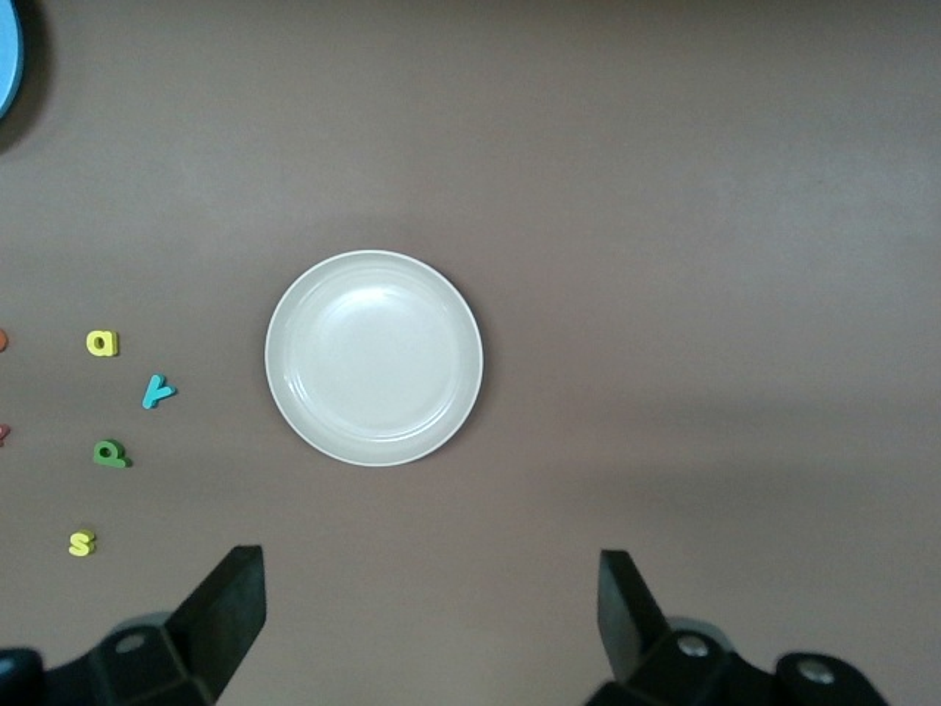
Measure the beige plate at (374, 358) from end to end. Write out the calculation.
True size ≈ 19.8 cm
Endpoints: (265, 358), (482, 358)
Apparent size = 482 − 265 = 217 px
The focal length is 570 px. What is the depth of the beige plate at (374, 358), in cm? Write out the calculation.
Distance from the camera = focal length × true size ÷ apparent size = 570 × 19.8 ÷ 217 = 52.0 cm
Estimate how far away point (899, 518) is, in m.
0.546
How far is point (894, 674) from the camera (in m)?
0.567
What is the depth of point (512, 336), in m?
0.532
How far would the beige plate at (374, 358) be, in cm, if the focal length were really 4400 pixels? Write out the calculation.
Distance from the camera = focal length × true size ÷ apparent size = 4400 × 19.8 ÷ 217 = 401.5 cm
